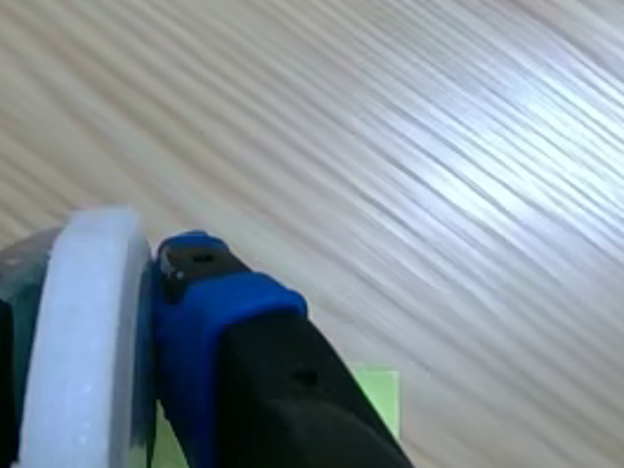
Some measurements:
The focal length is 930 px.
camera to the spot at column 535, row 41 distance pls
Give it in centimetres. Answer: 21.2 centimetres
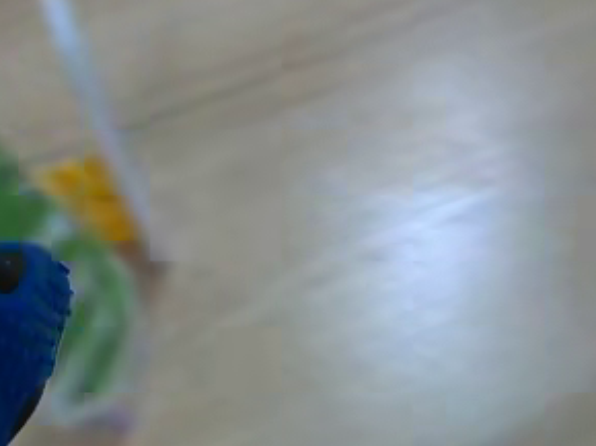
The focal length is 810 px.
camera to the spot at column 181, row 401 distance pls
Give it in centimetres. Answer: 27.8 centimetres
